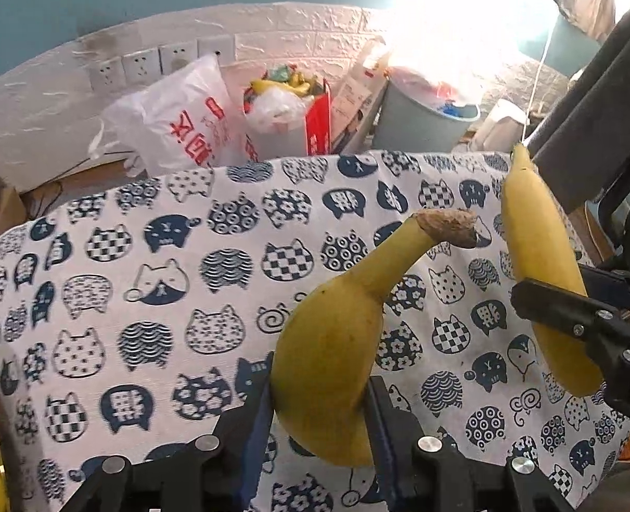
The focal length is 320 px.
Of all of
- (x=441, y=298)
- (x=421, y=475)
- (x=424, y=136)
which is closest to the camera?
(x=421, y=475)

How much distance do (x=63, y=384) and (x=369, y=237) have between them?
0.880 ft

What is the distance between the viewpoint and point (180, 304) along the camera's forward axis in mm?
215

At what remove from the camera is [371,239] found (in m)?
0.28

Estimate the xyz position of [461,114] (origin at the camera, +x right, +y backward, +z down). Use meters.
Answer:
(0.326, -0.623, -0.333)

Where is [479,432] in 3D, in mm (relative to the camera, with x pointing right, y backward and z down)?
(131, -198, 133)

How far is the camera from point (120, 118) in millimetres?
510

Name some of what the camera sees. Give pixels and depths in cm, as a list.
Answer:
- white plastic bag (183, 120): 56.1 cm
- red carton (318, 126): 61.2 cm
- short yellow banana (333, 356): 9.5 cm
- pale bin (422, 115): 62.8 cm
- cat-print tablecloth (152, 314): 20.4 cm

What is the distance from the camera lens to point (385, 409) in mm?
89

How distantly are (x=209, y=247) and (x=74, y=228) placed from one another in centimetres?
12.6

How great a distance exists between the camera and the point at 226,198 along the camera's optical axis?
0.26 meters

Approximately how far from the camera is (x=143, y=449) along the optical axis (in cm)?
15.1

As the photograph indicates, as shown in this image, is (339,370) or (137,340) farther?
(137,340)

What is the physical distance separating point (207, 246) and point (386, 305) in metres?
0.15

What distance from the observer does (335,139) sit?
2.459 feet

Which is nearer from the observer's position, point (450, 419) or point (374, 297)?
point (374, 297)

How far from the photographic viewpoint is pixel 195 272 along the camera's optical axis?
0.23 meters
